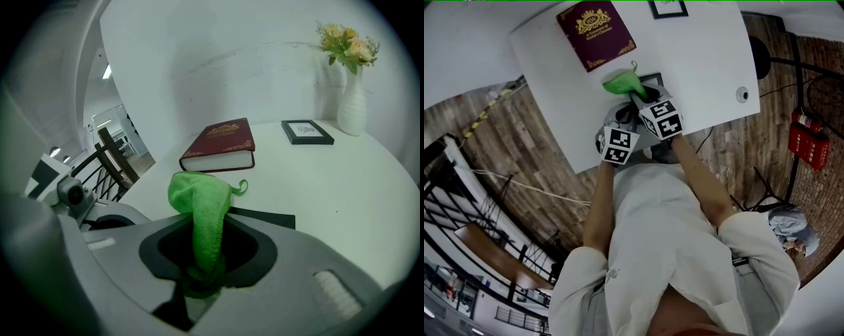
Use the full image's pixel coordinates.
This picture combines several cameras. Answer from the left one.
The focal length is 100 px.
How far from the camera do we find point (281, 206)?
0.352 ft

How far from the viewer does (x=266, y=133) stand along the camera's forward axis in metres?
0.274

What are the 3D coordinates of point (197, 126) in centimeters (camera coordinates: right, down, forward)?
(-6.2, -19.1, 45.3)

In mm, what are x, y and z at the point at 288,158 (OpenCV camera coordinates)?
(154, -15, 166)

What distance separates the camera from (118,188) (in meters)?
1.942

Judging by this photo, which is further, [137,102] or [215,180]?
[137,102]

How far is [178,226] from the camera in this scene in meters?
0.070

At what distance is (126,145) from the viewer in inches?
153.77

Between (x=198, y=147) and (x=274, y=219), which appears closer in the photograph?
(x=274, y=219)

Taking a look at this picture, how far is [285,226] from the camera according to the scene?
0.256 ft

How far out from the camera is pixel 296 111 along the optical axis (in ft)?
0.872

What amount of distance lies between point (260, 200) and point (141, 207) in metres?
0.241

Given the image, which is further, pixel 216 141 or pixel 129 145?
pixel 129 145

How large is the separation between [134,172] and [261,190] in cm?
213.9

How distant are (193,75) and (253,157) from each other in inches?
15.57

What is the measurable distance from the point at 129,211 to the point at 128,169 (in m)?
2.004

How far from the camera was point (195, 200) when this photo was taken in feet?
0.325
